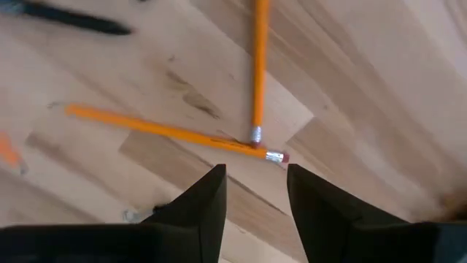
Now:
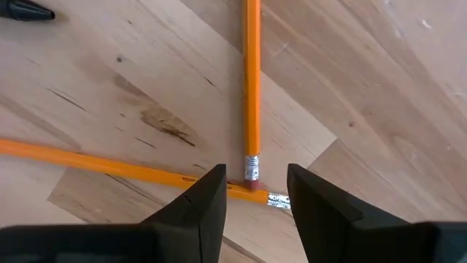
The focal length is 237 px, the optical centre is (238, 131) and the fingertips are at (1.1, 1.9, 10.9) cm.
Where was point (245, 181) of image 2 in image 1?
[251, 142]
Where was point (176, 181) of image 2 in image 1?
[206, 141]
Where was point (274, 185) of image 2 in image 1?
[271, 145]
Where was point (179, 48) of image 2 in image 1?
[213, 53]
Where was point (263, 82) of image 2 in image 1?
[266, 78]
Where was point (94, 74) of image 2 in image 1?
[153, 68]
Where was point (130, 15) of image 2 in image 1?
[180, 32]
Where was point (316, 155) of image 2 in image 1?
[300, 127]
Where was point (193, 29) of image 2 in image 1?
[222, 42]
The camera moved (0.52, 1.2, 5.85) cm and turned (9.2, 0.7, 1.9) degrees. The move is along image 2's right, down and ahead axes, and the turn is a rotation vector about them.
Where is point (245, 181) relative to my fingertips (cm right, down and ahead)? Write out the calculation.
Same point in image 1: (251, 142)
Lens distortion: small
Corrected for the turn = (251, 142) rotated by (-9.2, -0.7, -1.9) degrees = (249, 180)
Disparity in x = 249 − 245 = 4 px, too small to triangulate
Depth ≈ 12.9 cm
Right of the camera = (x − centre x) × depth / focal length = (245 − 238) × 12.9 / 237 = 0.4 cm
Down from the camera = (y − centre y) × depth / focal length = (181 − 131) × 12.9 / 237 = 2.7 cm
From the fingertips = (right, down, depth) − fingertips = (0.4, 2.7, 12.9) − (1.1, 1.9, 10.9) = (-0.7, 0.8, 2.0) cm
Between the fingers? no
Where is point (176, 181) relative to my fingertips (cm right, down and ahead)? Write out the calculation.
Same point in image 1: (206, 141)
Lens distortion: small
Corrected for the turn = (206, 141) rotated by (-9.2, -0.7, -1.9) degrees = (203, 181)
Disparity in x = 203 − 176 = 27 px
Pixels from centre = 203 − 238 = -35 px
Depth = (focal length × move right − pixels from centre × move ahead) / disparity = (237 × 0.52 − (-35) × 5.85) / 27 = (123.24 − (-204.75)) / 27 = 327.99 / 27 = 12.1 cm
Right of the camera = (x − centre x) × depth / focal length = (176 − 238) × 12.1 / 237 = -3.2 cm
Down from the camera = (y − centre y) × depth / focal length = (181 − 131) × 12.1 / 237 = 2.6 cm
From the fingertips = (right, down, depth) − fingertips = (-3.2, 2.6, 12.1) − (1.1, 1.9, 10.9) = (-4.3, 0.7, 1.2) cm
Between the fingers? maybe
